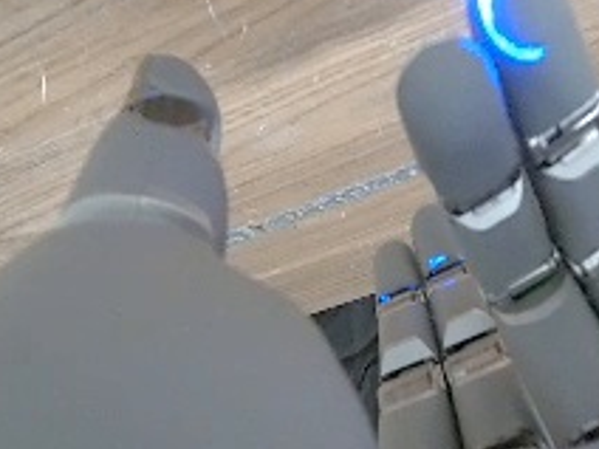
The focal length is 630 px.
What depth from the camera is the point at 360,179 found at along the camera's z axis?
373 mm

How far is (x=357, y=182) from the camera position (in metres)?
0.376

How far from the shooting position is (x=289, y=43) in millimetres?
245

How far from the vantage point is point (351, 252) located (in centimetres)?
50.2

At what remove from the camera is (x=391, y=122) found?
31.7cm

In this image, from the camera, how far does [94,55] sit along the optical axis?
0.236 metres

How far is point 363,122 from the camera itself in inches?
12.26

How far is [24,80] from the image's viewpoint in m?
0.243

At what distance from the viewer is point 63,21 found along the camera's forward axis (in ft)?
0.717
